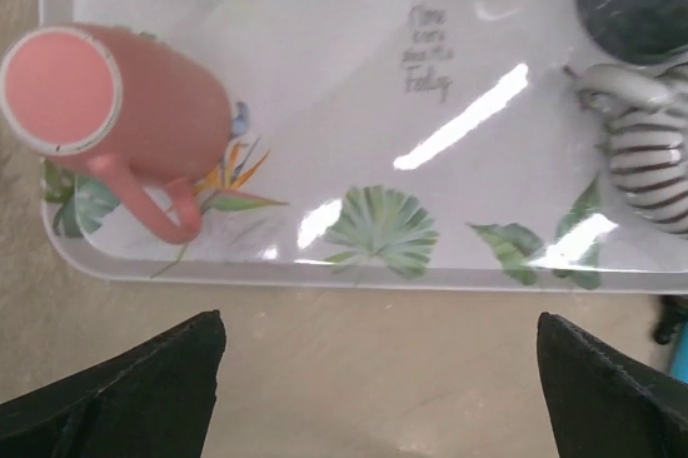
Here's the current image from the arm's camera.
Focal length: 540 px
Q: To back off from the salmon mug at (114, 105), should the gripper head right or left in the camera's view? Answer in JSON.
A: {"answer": "right"}
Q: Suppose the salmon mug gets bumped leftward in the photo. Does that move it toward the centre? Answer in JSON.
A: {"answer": "no"}
